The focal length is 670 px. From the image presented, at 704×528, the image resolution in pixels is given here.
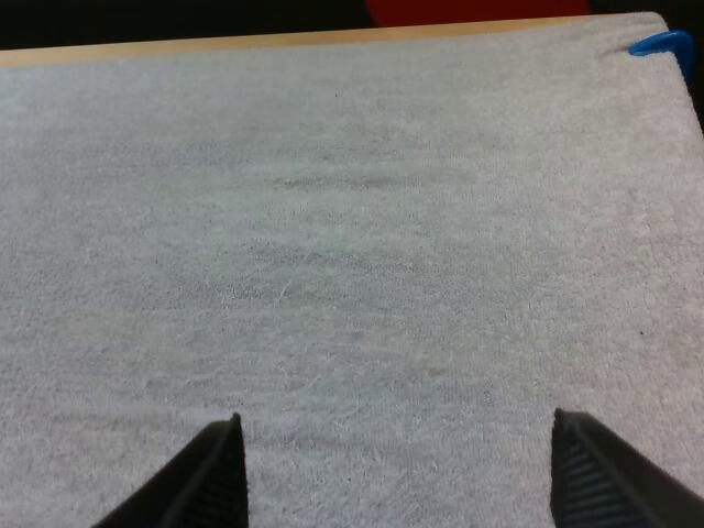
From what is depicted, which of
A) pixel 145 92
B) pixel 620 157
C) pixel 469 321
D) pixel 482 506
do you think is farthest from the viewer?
pixel 145 92

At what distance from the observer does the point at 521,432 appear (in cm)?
36.2

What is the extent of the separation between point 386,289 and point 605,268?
142 millimetres

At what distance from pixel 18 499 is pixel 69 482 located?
0.096 ft

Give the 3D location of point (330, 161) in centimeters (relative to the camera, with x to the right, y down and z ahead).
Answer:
(-2.5, -9.5, 56.0)

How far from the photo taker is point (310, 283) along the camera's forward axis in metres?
0.462

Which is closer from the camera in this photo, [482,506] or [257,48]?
[482,506]

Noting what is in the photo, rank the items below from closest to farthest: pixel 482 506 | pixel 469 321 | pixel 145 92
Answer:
pixel 482 506 < pixel 469 321 < pixel 145 92

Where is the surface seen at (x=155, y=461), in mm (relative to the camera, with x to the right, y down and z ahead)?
(-115, 106, 381)

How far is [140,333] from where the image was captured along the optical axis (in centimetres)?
45.1

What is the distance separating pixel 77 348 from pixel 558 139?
15.38 inches

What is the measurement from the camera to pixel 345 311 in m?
0.440

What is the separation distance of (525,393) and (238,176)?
1.003 feet

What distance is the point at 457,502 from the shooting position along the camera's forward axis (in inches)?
13.40

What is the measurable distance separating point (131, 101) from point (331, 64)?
0.203 m

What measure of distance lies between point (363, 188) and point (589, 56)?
0.261 metres

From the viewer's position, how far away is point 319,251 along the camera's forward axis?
484 mm

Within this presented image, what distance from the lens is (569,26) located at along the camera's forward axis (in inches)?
26.03

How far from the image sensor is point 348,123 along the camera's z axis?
595 mm

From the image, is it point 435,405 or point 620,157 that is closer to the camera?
point 435,405

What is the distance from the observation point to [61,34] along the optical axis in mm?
827

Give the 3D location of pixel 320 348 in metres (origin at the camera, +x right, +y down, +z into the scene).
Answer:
(-0.025, 0.047, 0.421)
